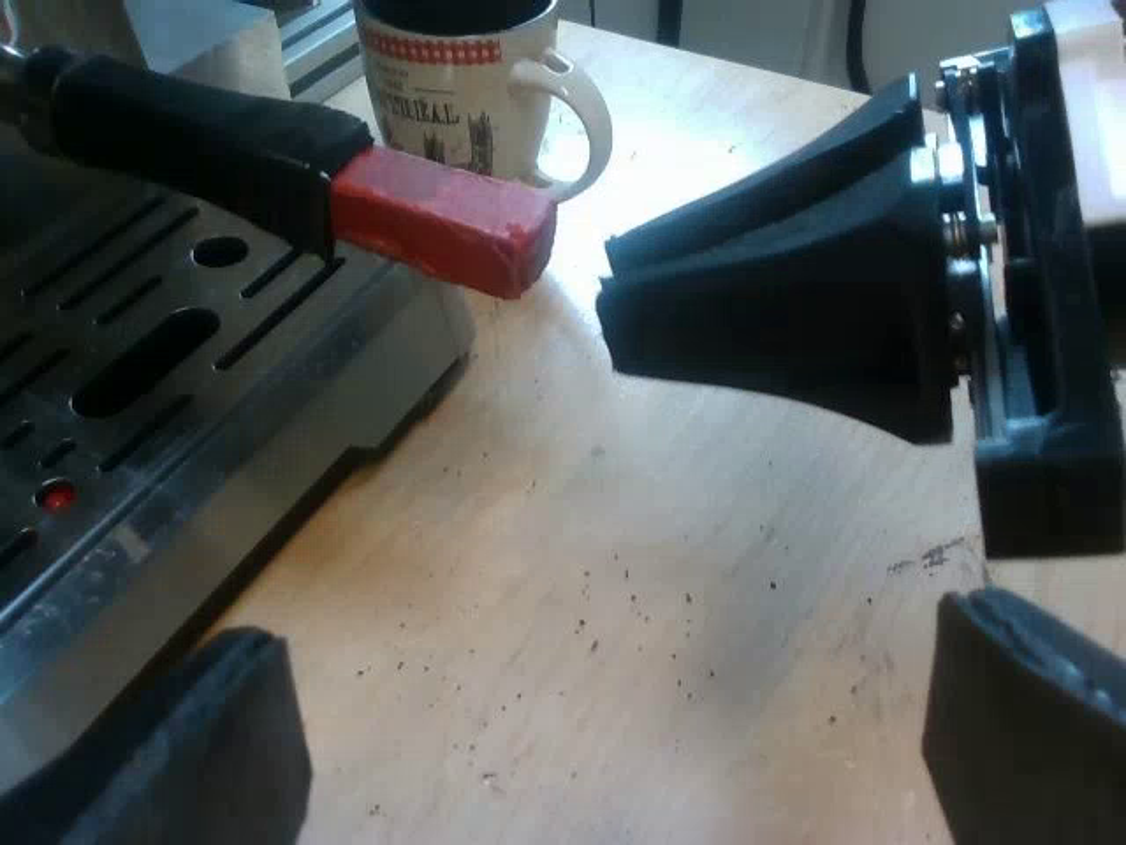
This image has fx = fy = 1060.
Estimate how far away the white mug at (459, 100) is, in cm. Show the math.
True span ~ 9.4 cm
Edges: (372, 100), (602, 100)
Apparent span = 602 - 372 = 230 px
Distance from the camera = focal length * true span / apparent span = 1060 * 9.4 / 230 = 43.3 cm
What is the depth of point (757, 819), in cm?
29.2
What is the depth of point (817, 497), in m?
0.378
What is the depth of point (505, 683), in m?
0.320
